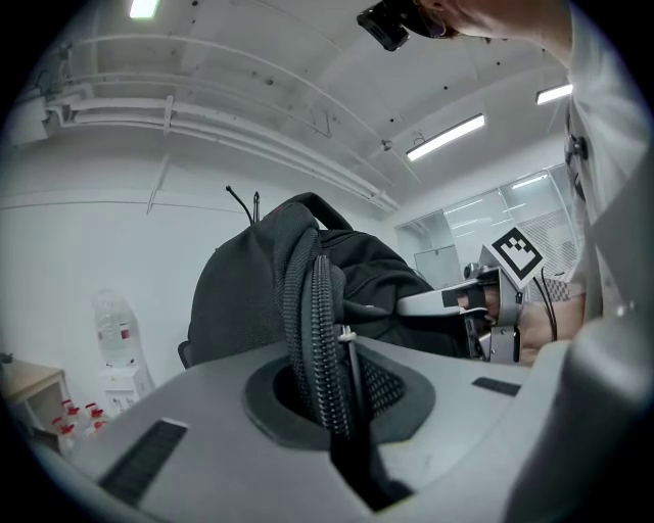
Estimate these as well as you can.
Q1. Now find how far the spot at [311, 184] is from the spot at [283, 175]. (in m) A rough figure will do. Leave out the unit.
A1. 0.5

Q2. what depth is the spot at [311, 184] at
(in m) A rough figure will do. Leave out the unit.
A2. 2.3

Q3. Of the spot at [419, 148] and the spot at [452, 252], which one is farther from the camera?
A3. spot at [452, 252]

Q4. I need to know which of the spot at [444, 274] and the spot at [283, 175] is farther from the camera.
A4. spot at [444, 274]

